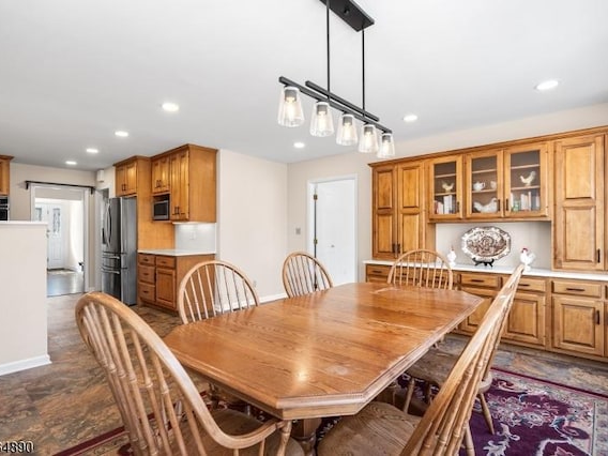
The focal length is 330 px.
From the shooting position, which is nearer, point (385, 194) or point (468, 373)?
point (468, 373)

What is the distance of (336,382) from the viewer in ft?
3.16

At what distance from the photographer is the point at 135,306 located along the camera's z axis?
5.29 m

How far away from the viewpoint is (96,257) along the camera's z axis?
6.48m

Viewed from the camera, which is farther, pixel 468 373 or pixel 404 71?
pixel 404 71

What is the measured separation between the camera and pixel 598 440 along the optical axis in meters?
1.80

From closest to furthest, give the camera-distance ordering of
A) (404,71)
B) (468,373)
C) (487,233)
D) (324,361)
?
(468,373) < (324,361) < (404,71) < (487,233)

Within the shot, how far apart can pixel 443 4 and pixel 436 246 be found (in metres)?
2.85

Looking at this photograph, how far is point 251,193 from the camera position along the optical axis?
5.33 meters

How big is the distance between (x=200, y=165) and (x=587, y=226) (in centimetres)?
453

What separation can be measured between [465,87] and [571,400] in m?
2.48

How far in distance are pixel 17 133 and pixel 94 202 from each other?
2686 mm

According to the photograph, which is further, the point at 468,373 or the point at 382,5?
the point at 382,5

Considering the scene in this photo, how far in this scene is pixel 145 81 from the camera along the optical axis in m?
2.68

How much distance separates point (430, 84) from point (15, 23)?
277cm

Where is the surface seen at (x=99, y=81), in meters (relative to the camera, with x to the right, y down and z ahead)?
(-1.60, -1.15, 2.68)

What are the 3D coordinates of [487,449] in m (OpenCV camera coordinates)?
(0.99, 1.19, 1.75)

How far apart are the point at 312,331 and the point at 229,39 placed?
1824 millimetres

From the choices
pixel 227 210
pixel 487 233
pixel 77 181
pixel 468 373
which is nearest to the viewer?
pixel 468 373

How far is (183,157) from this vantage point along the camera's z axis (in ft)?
15.6

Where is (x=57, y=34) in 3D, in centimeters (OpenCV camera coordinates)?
(-148, -116, 207)

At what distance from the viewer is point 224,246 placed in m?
4.91

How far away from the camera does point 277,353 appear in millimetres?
1204
